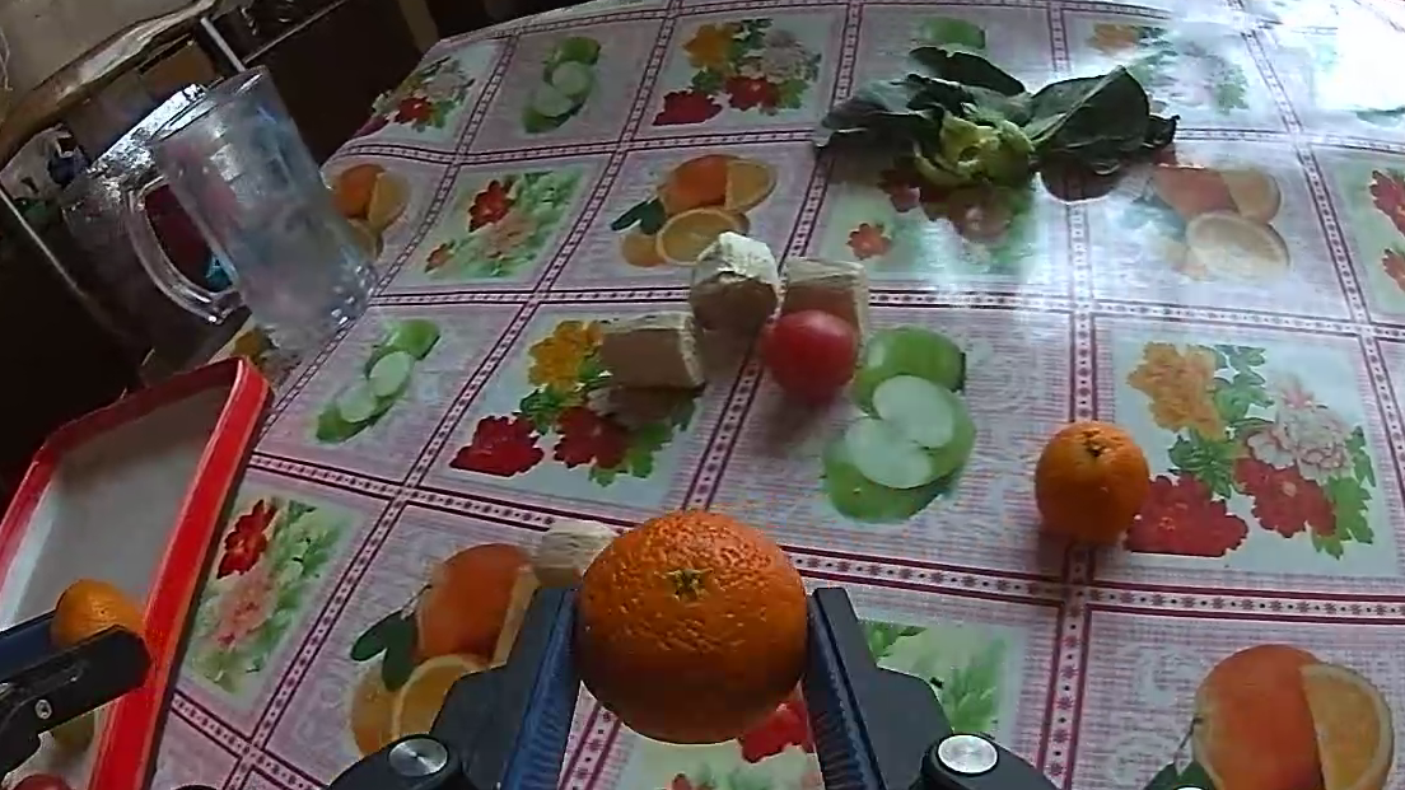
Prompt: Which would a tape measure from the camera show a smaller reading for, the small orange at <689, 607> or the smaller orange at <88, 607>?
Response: The small orange.

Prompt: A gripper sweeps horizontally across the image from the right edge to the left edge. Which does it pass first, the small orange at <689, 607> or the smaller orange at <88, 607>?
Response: The small orange.

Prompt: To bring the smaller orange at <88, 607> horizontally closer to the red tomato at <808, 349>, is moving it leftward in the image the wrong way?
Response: Yes.

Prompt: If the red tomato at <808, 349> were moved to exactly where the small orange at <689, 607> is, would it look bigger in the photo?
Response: Yes.

